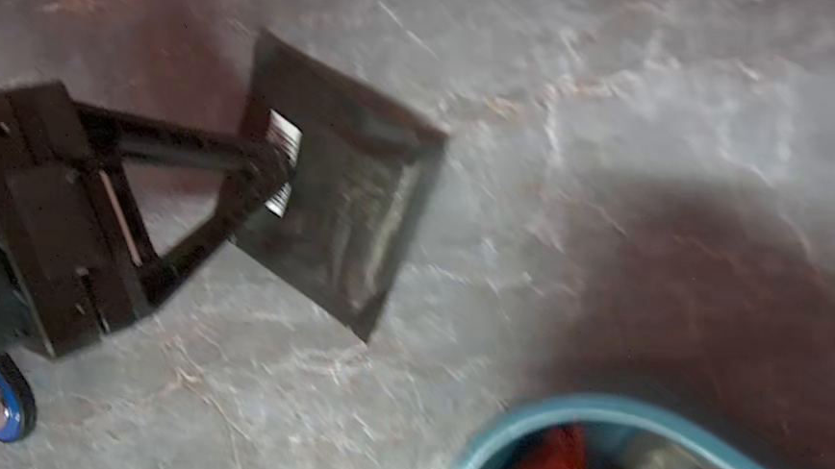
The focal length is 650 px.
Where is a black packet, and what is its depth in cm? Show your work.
Pixel: (334, 231)
Edges: (269, 269), (368, 87)
Size in pixels = sqrt((368 - 269)^2 + (269 - 87)^2) = 207 px
Real size ≈ 8.2 cm
Distance = focal length * real size / size in pixels = 650 * 8.2 / 207 = 25.7 cm
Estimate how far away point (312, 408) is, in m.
0.282
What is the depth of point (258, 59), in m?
0.256
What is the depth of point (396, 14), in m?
0.230
